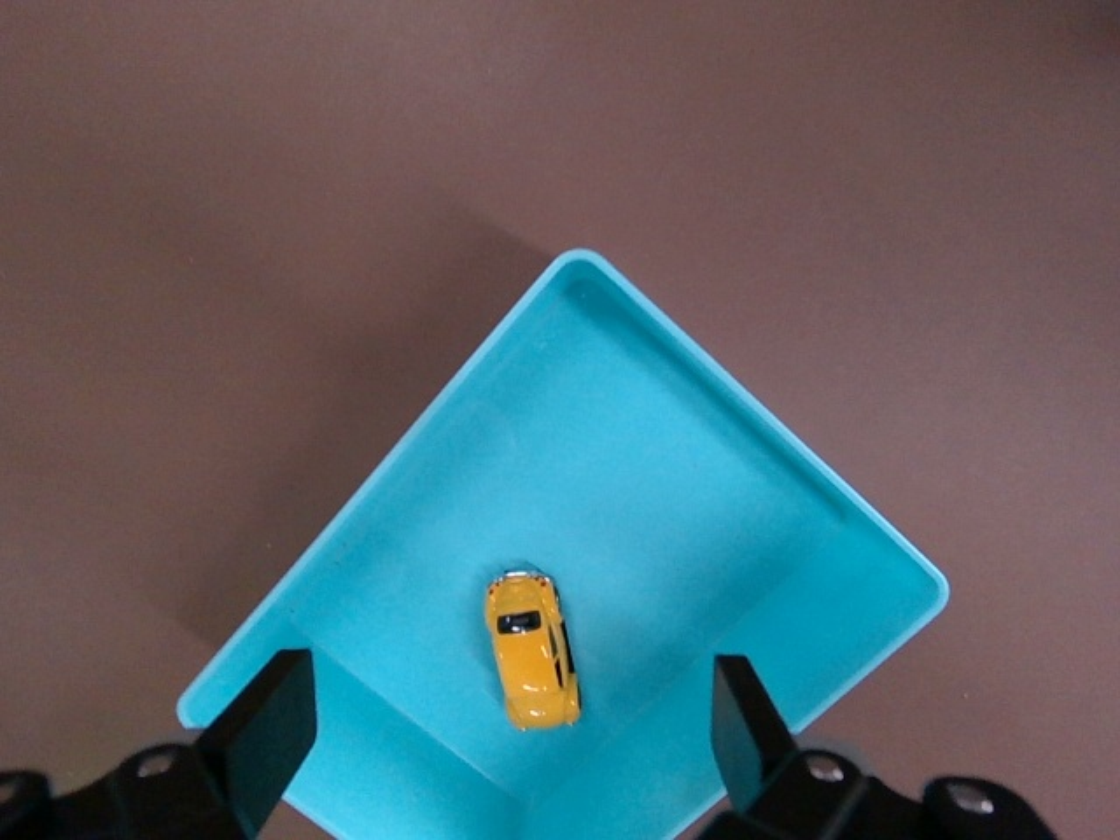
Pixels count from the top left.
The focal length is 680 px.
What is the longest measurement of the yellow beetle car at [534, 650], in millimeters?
About 97 millimeters, I think.
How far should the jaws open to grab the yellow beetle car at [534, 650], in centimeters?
Close to 4.3 centimeters.
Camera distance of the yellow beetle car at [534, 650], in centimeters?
39.2 centimeters.
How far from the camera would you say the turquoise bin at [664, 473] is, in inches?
15.6 inches.
